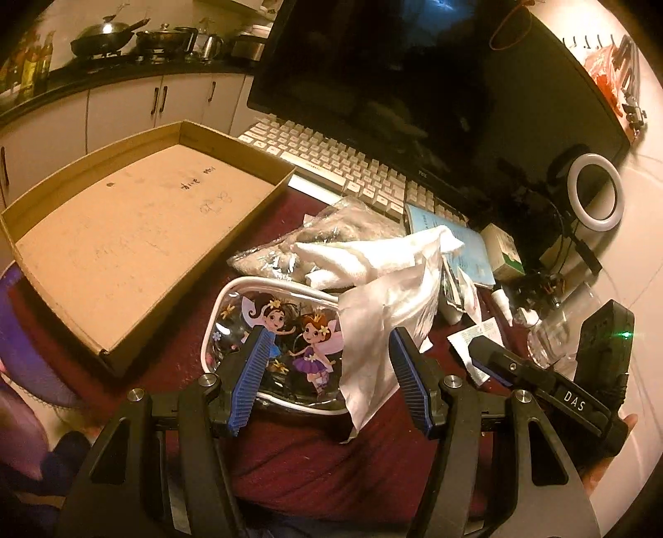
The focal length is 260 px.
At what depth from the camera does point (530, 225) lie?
0.39 m

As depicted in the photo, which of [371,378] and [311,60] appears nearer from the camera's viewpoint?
[371,378]

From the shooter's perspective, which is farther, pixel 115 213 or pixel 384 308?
pixel 115 213

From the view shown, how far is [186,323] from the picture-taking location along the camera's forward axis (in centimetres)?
14.6

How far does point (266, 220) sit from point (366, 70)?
27.9 cm

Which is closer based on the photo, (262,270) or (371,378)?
(371,378)

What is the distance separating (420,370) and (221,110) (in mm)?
1640

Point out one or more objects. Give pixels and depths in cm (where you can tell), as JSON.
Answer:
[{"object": "clear fairy-print pouch", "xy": [286, 331]}, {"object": "keyboard", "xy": [332, 162], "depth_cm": 35.8}, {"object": "ring light", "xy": [595, 195]}, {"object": "white towel", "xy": [365, 257], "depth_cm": 17.1}, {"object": "white foil bag", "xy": [373, 331], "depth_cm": 12.7}, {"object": "empty cardboard tray", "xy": [137, 244], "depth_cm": 16.2}]

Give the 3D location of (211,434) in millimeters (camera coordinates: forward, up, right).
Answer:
(54, -45, -32)

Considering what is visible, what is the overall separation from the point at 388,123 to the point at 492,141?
189mm

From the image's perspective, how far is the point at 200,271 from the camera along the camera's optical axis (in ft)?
0.51

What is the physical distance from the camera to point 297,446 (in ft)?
0.40

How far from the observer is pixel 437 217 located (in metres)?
0.38

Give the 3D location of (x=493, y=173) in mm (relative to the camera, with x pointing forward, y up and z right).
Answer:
(369, 178, 299)

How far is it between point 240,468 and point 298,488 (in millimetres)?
34

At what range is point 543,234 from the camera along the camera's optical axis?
1.198 ft

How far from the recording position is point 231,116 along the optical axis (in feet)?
4.44

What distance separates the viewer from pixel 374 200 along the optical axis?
35.0 centimetres
